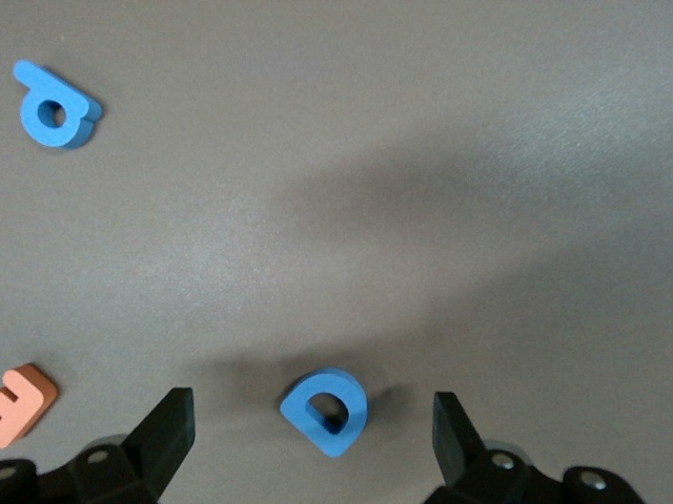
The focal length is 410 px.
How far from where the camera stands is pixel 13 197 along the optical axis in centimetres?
16.8

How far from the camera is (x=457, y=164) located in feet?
0.520

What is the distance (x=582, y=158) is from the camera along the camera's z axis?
15.6 cm

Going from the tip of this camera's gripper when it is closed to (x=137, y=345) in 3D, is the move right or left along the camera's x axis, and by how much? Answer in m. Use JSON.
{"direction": "left", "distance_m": 0.075}

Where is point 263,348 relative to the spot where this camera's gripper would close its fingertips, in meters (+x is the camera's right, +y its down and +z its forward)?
(-0.021, -0.025, 0.003)

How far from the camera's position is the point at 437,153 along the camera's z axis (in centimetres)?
15.8

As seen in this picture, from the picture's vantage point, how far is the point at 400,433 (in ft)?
0.548

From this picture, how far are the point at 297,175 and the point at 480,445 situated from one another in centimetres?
11.3

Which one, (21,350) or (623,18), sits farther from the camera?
(21,350)

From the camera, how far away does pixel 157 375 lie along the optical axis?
170 millimetres

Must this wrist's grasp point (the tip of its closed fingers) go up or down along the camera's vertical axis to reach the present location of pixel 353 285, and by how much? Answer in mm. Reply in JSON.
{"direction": "up", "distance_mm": 51}

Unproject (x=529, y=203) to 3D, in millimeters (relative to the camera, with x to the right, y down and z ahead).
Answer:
(74, -21, 158)

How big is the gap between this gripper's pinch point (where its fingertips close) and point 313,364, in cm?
1.8

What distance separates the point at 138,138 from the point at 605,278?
194 mm

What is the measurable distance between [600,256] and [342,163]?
10.8cm

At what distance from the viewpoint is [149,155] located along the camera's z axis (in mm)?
164

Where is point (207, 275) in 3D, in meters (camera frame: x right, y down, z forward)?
(-0.054, 0.008, 0.166)

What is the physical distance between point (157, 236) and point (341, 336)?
3.37 inches

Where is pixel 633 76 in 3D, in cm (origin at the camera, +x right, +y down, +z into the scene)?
(11.1, -6.8, 15.3)

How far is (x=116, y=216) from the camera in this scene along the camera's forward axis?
16.7cm

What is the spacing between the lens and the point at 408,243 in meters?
0.161

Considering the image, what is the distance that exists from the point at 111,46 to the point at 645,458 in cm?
27.1

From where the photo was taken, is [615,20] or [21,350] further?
[21,350]

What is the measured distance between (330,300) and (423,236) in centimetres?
4.5
